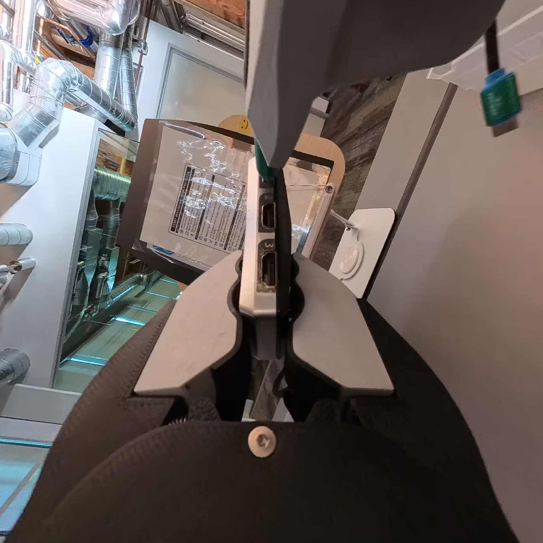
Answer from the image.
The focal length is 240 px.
(1) Looking at this photo, what's the depth of the point at (496, 282)? Reply in plain English.
Solution: Measured from the camera, the point at (496, 282) is 9.7 inches away.
(2) Say the depth of the point at (300, 382). Reply in plain English.
Solution: Seen from the camera, the point at (300, 382) lies at a depth of 2.8 inches.
(3) Depth estimate for the point at (331, 391), please. Reply in plain English.
Solution: In camera coordinates, the point at (331, 391) has a depth of 2.5 inches.
(4) depth of the point at (415, 339)
Reply in plain English.
Solution: The point at (415, 339) sits 12.5 inches from the camera.
(5) Work out how far the point at (409, 37) is from the camera's viewpoint. Reply in plain English.
Solution: The point at (409, 37) appears at a camera distance of 2.4 inches.
